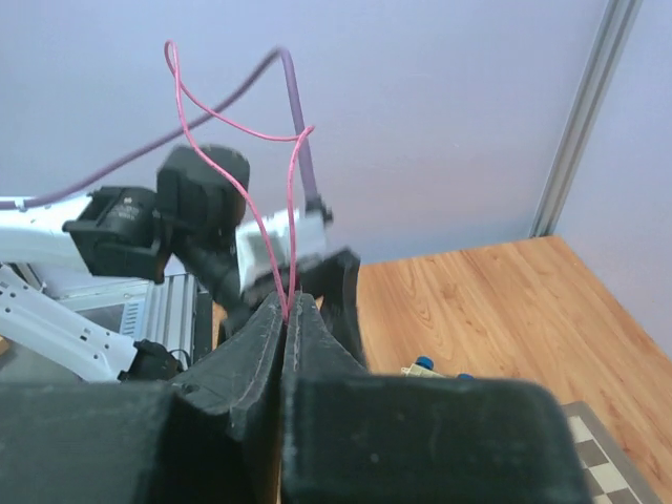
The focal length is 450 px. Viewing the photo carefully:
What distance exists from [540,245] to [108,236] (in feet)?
2.692

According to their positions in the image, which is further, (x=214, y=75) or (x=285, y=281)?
(x=214, y=75)

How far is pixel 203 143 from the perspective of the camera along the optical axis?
708 millimetres

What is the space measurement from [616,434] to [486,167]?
18.50 inches

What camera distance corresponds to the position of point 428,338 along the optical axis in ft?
2.500

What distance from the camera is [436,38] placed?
0.678 m

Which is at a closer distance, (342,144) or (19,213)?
(19,213)

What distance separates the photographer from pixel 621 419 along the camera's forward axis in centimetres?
65.3

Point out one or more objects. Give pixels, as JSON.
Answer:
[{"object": "thin red cable", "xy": [288, 211]}]

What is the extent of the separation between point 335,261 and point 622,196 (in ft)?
2.061

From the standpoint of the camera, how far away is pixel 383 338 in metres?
0.763

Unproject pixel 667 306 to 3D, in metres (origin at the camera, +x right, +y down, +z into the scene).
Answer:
(0.501, 0.082, 0.717)

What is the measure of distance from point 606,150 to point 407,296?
1.359 feet

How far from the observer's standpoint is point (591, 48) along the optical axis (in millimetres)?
741

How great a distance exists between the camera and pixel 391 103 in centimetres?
73.2

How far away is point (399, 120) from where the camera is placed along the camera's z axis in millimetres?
755

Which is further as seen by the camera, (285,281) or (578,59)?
(578,59)

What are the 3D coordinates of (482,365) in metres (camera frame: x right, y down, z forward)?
(0.227, 0.178, 0.721)
